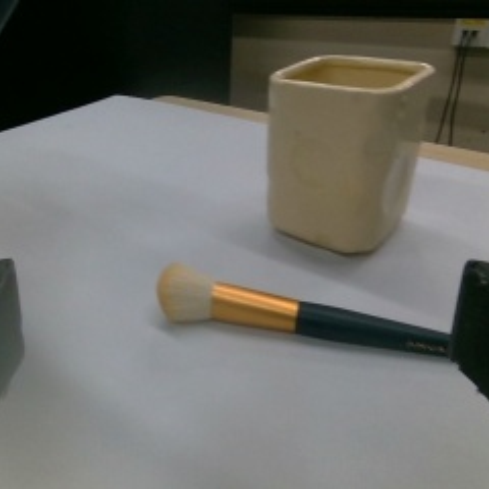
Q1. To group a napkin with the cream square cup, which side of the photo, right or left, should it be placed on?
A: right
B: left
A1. A

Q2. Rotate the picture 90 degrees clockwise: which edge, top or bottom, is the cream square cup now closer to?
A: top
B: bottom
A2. B

